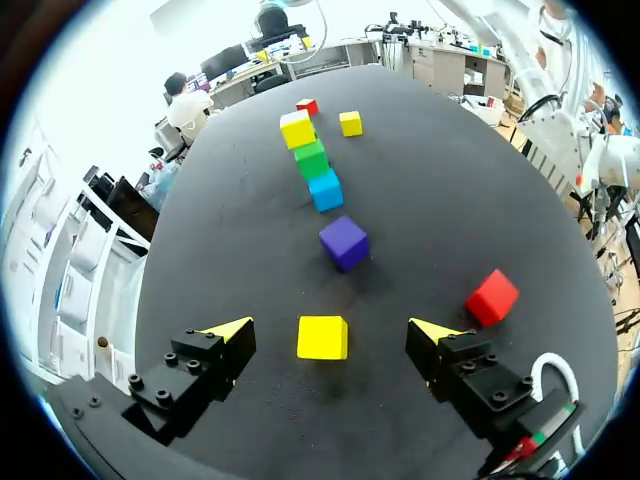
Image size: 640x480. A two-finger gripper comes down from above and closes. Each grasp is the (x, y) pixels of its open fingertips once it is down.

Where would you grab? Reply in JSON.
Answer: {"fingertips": [[296, 339], [361, 339]]}

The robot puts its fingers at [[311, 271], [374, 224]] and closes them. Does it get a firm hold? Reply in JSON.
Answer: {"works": true}

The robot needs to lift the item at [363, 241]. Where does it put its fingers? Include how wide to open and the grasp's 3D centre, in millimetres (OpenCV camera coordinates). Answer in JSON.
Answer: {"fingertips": [[322, 266], [368, 232]], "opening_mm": 54, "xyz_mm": [15, 4, 191]}

